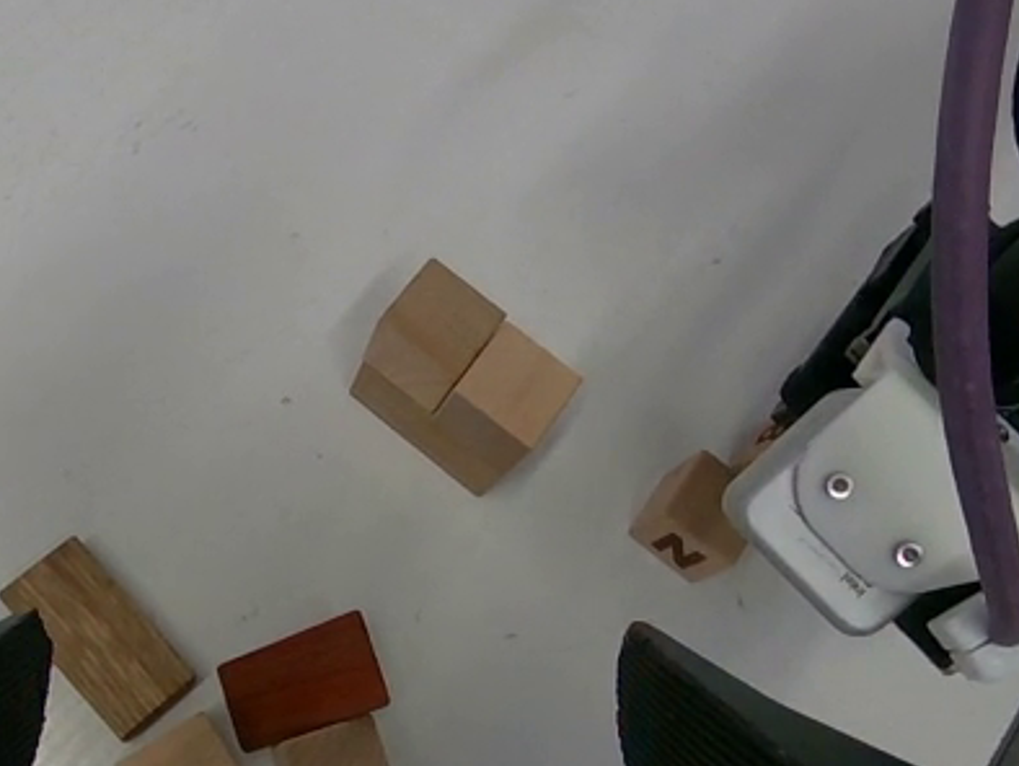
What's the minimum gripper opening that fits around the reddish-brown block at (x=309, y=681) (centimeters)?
2.8 cm
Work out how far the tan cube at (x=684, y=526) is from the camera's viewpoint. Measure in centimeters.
33.8 cm
